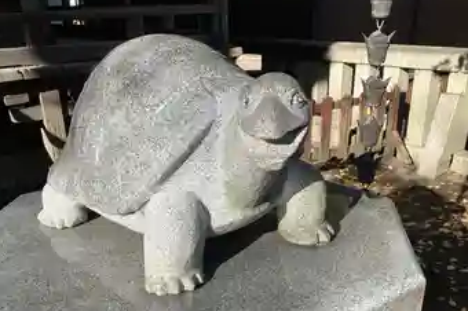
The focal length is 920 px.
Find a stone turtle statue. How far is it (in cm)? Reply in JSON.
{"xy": [185, 156], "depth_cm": 182.8}
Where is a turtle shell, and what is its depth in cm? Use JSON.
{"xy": [141, 120], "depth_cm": 185.6}
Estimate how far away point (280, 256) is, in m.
2.04
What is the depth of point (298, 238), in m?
2.09
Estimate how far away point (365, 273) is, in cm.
194.2
